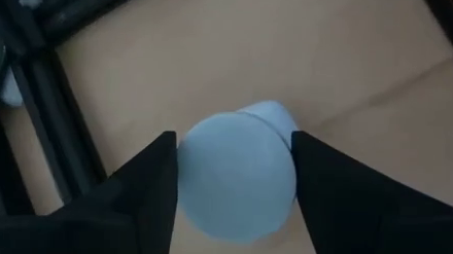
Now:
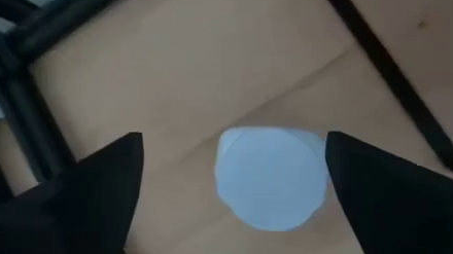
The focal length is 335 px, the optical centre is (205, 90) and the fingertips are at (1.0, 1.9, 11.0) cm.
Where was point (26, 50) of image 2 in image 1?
[54, 28]
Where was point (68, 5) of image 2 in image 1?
out of view
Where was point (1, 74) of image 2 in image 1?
[25, 53]
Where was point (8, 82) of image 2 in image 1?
[32, 63]
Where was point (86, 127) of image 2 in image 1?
[114, 122]
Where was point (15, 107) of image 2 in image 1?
[37, 91]
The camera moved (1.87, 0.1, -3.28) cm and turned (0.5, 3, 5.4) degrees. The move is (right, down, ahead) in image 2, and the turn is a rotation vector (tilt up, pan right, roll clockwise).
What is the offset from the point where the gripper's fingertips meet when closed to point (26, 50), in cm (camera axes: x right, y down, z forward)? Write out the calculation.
In image 1: (54, 28)
Lens distortion: small
Without the rotation = (54, 28) rotated by (-0.5, -3, -5.4) degrees = (27, 45)
Disparity in y = 45 - 50 = -5 px, too small to triangulate
Depth by eye ~ 22.0 cm
Right of the camera = (x - centre x) * depth / focal length = (26 - 205) * 22.0 / 335 = -11.8 cm
Down from the camera = (y - centre y) * depth / focal length = (50 - 90) * 22.0 / 335 = -2.6 cm
From the fingertips = (right, down, depth) - fingertips = (-11.8, -2.6, 22.0) - (1.0, 1.9, 11.0) = (-12.8, -4.5, 11.0) cm
Would the fingertips close on that exact spot? no
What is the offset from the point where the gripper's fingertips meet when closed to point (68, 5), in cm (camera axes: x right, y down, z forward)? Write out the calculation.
In image 1: out of view, so can't triangulate
Depth by eye ~ 21.5 cm
Right of the camera = (x - centre x) * depth / focal length = (68 - 205) * 21.5 / 335 = -8.8 cm
Down from the camera = (y - centre y) * depth / focal length = (5 - 90) * 21.5 / 335 = -5.5 cm
From the fingertips = (right, down, depth) - fingertips = (-8.8, -5.5, 21.5) - (1.0, 1.9, 11.0) = (-9.8, -7.4, 10.5) cm
Would the fingertips close on that exact spot? no
